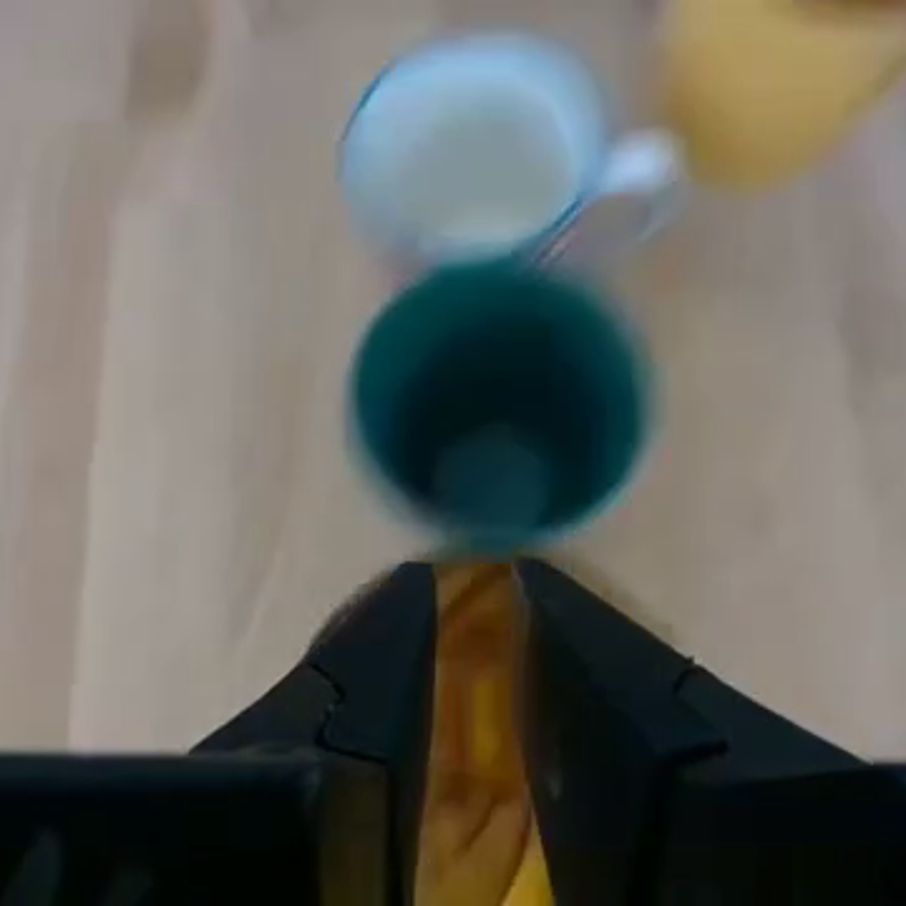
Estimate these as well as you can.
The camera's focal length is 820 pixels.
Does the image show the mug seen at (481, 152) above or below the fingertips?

In the image, the mug seen at (481, 152) is above the fingertips.

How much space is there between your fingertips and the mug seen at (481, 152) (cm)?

The distance from the fingertips to the mug seen at (481, 152) is 21.7 centimetres.

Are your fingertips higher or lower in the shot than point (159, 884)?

The fingertips are higher in the shot.

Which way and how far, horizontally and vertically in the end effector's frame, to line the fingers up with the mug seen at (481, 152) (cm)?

The in-plane displacement from the gripper axis to the mug seen at (481, 152) amounts to 1.9 centimetres right and 6.0 centimetres up.

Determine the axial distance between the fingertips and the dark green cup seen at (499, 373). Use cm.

Looking down the gripper's axis, the fingertips are behind the dark green cup seen at (499, 373) by 20.9 centimetres.

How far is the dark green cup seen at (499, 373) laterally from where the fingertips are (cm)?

Seen from the wrist camera, the dark green cup seen at (499, 373) is offset from the fingertips by 2.8 centimetres right.

